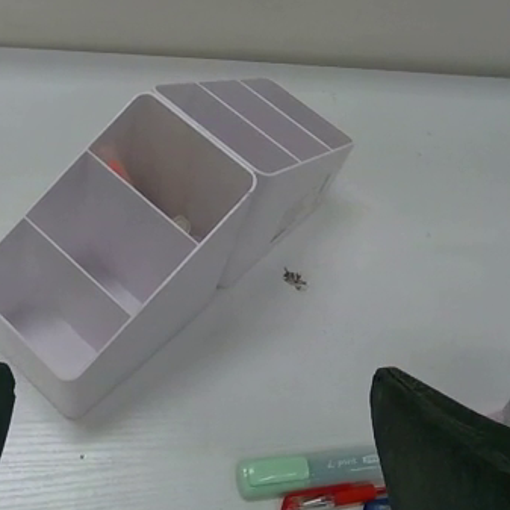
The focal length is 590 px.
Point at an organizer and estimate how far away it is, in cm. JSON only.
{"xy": [205, 171], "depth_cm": 36.4}
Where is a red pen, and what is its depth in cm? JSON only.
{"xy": [342, 495], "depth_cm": 38.3}
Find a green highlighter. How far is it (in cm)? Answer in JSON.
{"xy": [274, 474], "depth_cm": 37.5}
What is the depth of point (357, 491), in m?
0.39
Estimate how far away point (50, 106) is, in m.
0.52
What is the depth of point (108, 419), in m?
0.39
